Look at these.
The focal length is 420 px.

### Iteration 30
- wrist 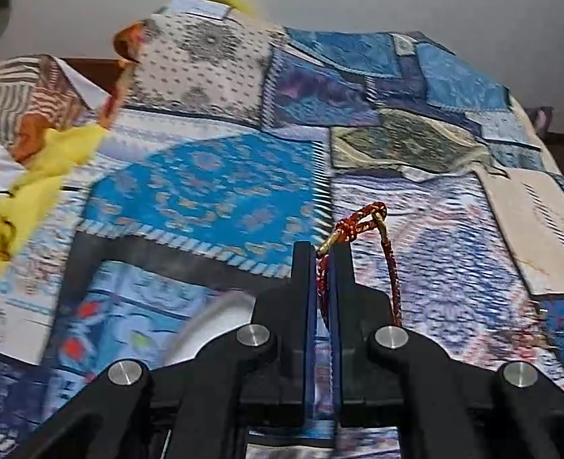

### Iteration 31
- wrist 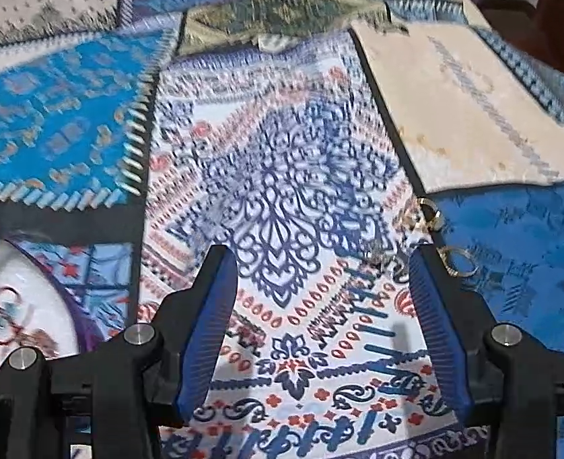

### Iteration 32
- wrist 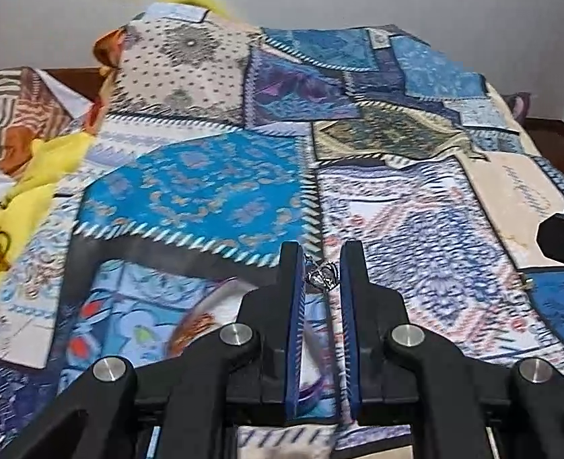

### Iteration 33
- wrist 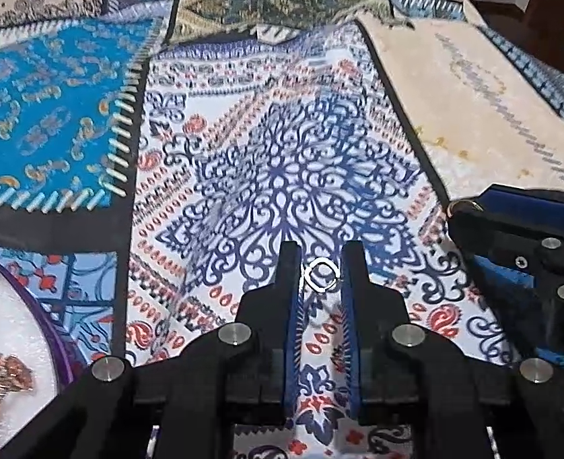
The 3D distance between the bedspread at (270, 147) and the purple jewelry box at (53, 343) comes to 13.5 centimeters.
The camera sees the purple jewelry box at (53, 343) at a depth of 13.6 centimeters.
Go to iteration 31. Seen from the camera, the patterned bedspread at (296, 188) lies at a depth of 20.4 centimeters.
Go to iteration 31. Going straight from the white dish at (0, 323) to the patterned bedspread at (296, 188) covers 16.9 centimeters.
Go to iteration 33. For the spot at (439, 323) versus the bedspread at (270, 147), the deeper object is the bedspread at (270, 147).
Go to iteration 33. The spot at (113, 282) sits 18.9 centimeters from the camera.
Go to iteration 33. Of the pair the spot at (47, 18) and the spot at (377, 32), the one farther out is the spot at (47, 18).
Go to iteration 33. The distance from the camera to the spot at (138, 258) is 19.7 centimeters.
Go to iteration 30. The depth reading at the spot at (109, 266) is 30.1 centimeters.
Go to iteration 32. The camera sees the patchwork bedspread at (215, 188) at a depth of 40.0 centimeters.
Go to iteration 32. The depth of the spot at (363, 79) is 77.2 centimeters.
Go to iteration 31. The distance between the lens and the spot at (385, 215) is 19.7 centimeters.
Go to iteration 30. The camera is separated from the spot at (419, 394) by 6.7 centimeters.
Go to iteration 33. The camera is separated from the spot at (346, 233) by 16.9 centimeters.
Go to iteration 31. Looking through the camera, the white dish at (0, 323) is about 17.0 centimeters away.
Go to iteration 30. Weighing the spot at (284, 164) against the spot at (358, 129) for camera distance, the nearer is the spot at (284, 164).
